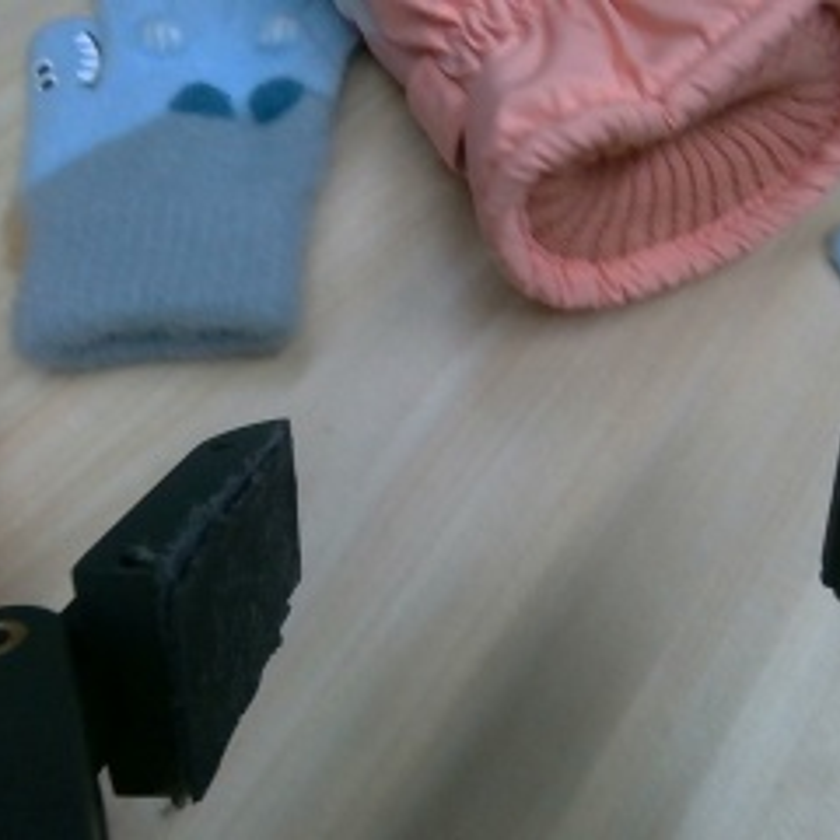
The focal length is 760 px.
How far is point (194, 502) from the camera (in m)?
0.074
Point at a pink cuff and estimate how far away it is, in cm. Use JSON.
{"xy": [666, 159], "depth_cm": 15.0}
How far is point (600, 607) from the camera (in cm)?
14.1
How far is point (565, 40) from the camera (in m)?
0.140
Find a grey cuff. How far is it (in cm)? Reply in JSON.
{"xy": [166, 299], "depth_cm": 14.3}
